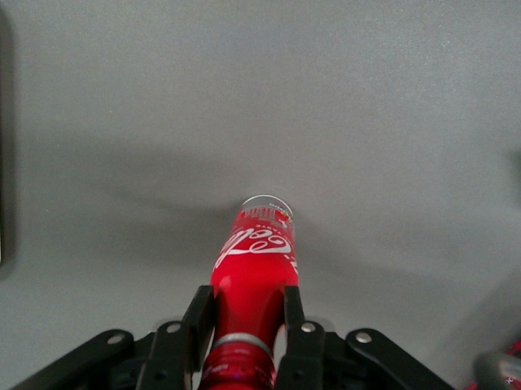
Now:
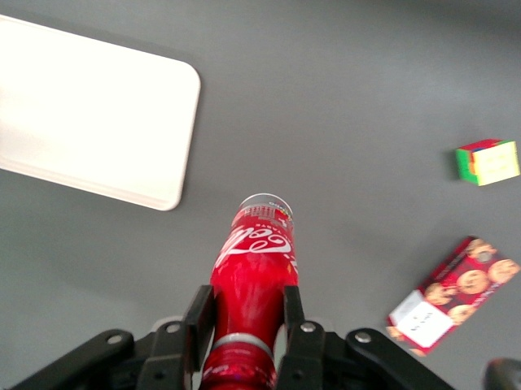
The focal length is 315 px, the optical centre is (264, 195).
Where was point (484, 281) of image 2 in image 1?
out of view
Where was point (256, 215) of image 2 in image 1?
moved
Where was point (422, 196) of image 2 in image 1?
[472, 236]
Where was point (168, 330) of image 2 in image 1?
on the gripper
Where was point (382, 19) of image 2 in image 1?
out of view
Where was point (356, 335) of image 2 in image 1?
on the gripper
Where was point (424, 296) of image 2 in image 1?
out of view
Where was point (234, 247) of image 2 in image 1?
moved
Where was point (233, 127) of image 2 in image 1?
[89, 115]
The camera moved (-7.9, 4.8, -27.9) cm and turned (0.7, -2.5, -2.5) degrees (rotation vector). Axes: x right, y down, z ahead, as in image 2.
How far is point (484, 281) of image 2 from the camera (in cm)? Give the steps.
Same point in image 1: out of view, so can't triangulate
Depth by eye ≈ 55.0 cm
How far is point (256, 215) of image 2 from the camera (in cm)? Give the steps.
Same point in image 1: it moved, so can't triangulate
Depth by eye ≈ 22.4 cm
